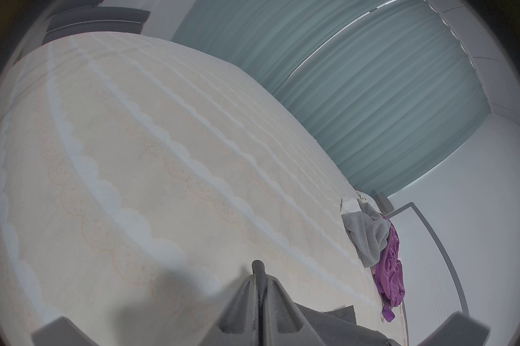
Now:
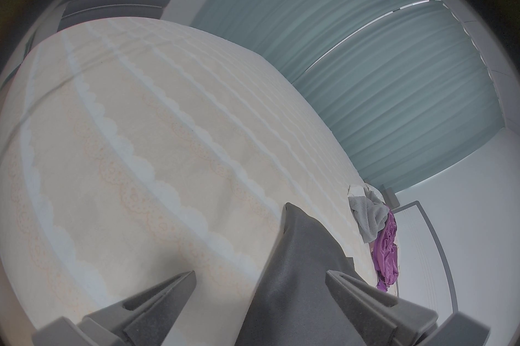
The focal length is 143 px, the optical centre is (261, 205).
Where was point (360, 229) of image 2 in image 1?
[359, 254]
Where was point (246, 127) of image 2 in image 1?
[177, 140]
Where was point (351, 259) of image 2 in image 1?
[351, 309]
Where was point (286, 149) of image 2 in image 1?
[248, 165]
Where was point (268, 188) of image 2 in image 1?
[195, 246]
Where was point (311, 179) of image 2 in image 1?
[290, 204]
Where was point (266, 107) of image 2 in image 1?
[226, 113]
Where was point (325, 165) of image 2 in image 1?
[311, 179]
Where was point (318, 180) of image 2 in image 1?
[301, 204]
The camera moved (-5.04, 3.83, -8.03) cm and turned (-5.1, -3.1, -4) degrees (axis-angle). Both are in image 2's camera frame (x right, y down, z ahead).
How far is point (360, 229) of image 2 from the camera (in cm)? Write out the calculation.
Match in image 1: (359, 254)
Lens distortion: too large to triangulate
Estimated depth ≈ 39.8 cm
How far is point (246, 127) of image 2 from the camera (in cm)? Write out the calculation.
Match in image 1: (177, 140)
Lens distortion: too large to triangulate
Estimated depth ≈ 20.2 cm
